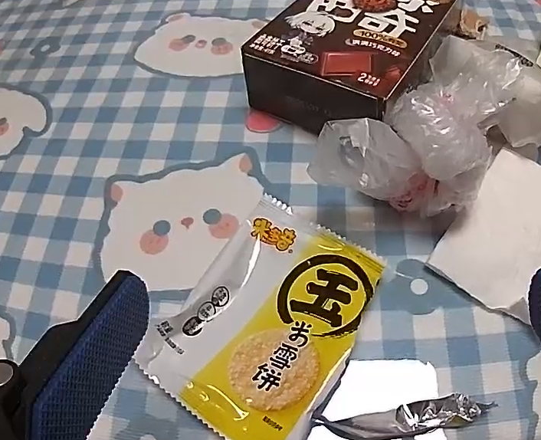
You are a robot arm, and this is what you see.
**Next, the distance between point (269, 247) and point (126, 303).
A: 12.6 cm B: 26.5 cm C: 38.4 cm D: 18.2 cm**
A

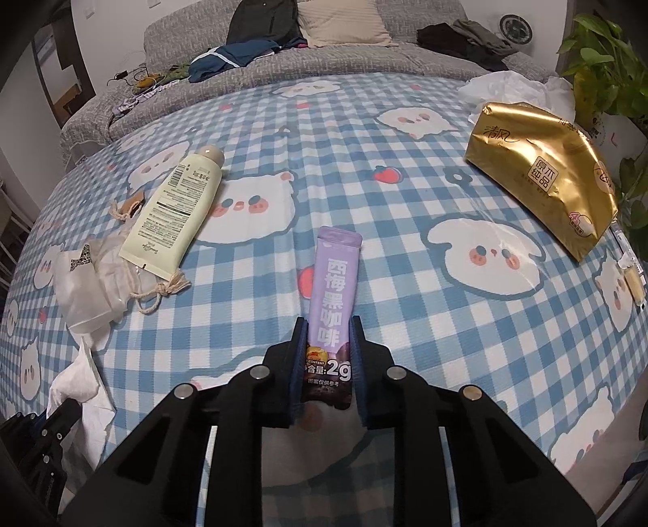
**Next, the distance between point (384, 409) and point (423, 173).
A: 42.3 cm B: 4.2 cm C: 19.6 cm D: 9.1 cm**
C

